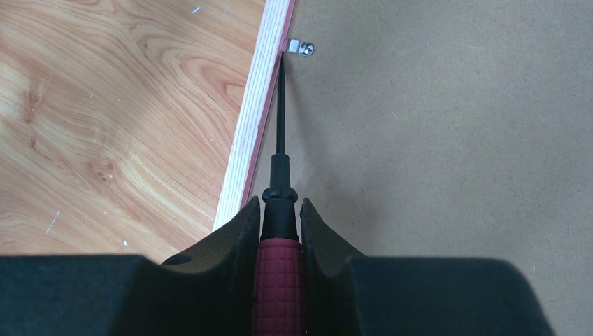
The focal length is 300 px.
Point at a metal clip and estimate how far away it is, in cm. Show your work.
Location: (301, 48)
Opposite edges: (287, 44), (314, 51)
Size in the image = √((314 − 287)² + (51 − 44)²) = 28 px
True size ≈ 1.6 cm
Depth = focal length × true size ÷ size in the image = 300 × 1.6 ÷ 28 = 17.1 cm
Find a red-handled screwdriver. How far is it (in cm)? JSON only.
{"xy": [278, 314], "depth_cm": 9.6}
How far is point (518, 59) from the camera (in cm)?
14.9
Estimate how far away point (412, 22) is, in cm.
16.1
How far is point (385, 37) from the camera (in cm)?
16.5
